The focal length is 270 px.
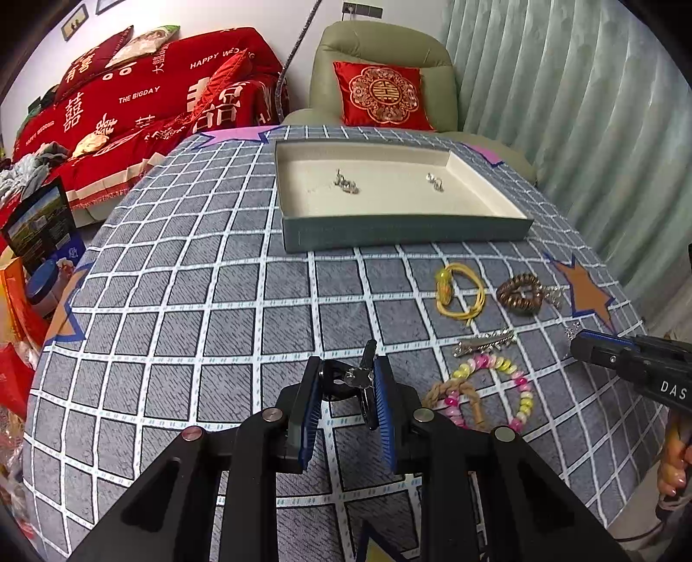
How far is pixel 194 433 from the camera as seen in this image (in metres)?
0.064

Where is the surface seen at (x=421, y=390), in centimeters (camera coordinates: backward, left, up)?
(-15.3, -4.4, -5.8)

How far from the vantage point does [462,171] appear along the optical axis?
37.0 centimetres

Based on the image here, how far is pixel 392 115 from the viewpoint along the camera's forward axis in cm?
91.3

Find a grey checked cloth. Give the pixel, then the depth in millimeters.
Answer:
(194,302), 174 millimeters

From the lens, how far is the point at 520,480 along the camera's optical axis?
4.5 cm

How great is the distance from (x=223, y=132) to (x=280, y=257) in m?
0.449

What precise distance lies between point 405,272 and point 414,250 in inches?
1.23

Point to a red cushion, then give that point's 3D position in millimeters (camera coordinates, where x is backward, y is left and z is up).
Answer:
(381, 95), at (-883, -133, 842)

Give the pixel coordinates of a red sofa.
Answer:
(151, 100)

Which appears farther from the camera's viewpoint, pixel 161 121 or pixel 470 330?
pixel 161 121

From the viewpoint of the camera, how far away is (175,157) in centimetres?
35.1

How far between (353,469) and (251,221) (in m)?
0.226

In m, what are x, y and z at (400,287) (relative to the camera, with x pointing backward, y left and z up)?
(-0.205, -0.040, 0.007)

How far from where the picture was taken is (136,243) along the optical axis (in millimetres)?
207

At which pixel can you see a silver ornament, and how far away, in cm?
(361, 381), 12.1 cm

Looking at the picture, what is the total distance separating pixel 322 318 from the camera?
0.180 metres

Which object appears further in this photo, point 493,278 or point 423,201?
point 423,201

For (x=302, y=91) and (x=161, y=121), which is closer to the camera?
(x=161, y=121)

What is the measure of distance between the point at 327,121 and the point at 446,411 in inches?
35.75

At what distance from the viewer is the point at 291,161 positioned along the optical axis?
1.112 ft
